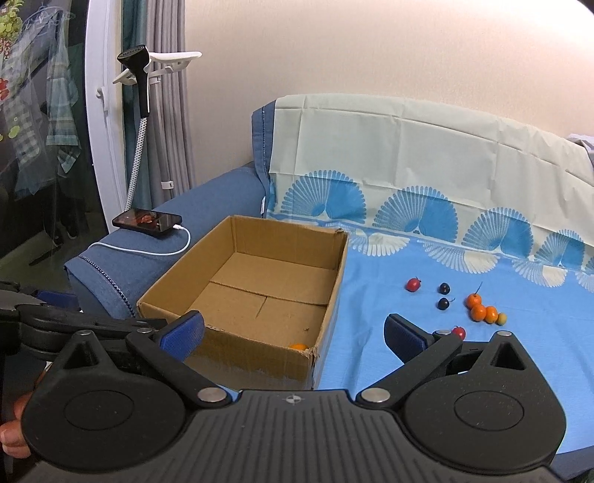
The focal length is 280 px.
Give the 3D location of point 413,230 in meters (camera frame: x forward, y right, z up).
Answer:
(0.789, 0.358, 0.055)

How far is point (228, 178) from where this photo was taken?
2.693ft

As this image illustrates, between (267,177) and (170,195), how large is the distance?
39.7cm

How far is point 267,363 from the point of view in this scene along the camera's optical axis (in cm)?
33.3

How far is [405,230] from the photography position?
0.80 metres

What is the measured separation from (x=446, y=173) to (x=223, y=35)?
39.05 inches

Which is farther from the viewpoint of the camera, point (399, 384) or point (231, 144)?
point (231, 144)

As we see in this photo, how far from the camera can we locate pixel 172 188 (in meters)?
0.94

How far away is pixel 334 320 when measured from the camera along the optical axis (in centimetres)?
45.8

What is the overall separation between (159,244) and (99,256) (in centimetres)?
12.0

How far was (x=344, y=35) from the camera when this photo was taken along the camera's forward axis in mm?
745

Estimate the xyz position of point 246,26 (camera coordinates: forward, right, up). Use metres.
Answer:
(0.817, -0.187, 0.871)

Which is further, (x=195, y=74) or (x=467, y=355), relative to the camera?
(x=195, y=74)

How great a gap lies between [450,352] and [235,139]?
1.15m

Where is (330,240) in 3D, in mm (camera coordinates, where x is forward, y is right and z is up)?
(595, 77, 18)

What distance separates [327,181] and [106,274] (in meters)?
0.65

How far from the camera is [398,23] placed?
66.1cm

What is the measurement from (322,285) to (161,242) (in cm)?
33.6

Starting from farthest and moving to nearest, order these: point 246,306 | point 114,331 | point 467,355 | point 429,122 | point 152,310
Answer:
point 429,122 > point 246,306 > point 152,310 > point 114,331 > point 467,355

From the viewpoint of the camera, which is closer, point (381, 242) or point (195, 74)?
point (381, 242)

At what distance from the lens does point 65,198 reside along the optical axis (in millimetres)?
1176

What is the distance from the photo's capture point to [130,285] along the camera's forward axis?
400 mm

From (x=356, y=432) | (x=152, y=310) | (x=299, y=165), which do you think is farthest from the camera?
(x=299, y=165)
